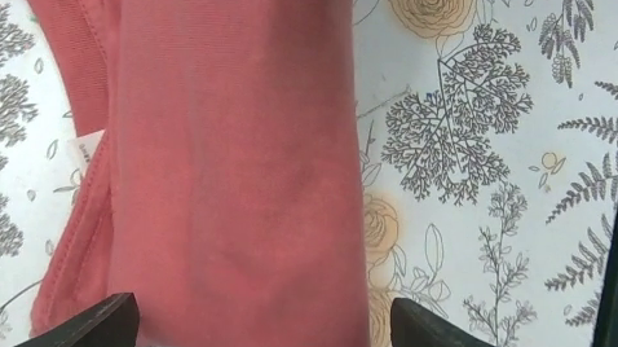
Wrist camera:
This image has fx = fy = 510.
Input: Looking down from my wrist, is the fabric at (220, 206) off to my left?
Output: Yes.
Input: What distance along the pointing axis separates the jaws from the fabric at (220, 206)?
Output: Around 2.4 centimeters.
